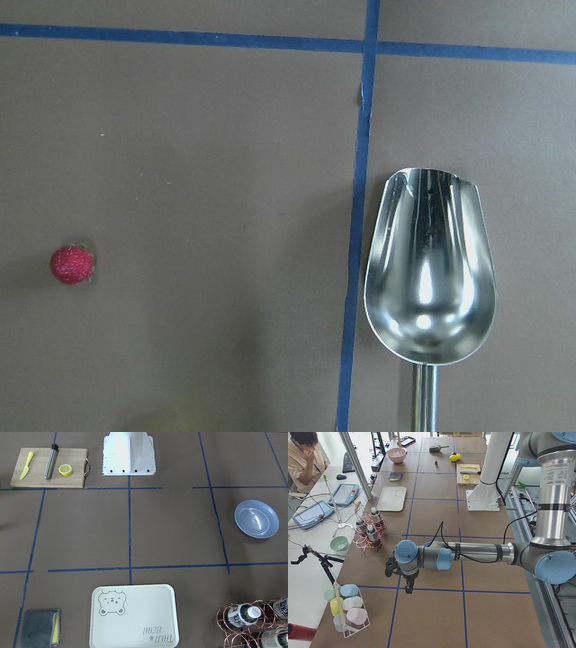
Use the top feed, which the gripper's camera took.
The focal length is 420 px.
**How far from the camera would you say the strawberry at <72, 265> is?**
32.7 cm.

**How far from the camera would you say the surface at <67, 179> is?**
34.5 cm.

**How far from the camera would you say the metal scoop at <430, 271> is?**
31.8 cm.

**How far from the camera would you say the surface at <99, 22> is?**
33.4 cm.

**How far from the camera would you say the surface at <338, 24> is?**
32.9 cm.

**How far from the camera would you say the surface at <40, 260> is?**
35.1 cm.

